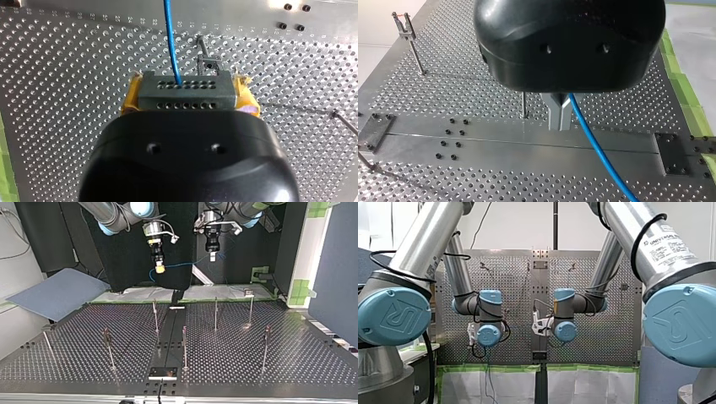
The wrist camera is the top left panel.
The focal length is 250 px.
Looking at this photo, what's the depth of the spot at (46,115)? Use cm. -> 49.6 cm
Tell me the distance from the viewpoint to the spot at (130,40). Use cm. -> 42.5 cm
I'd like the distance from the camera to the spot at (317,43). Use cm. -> 42.7 cm
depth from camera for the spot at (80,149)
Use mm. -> 536 mm
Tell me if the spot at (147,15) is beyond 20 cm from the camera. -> yes
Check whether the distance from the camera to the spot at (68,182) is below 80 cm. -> yes
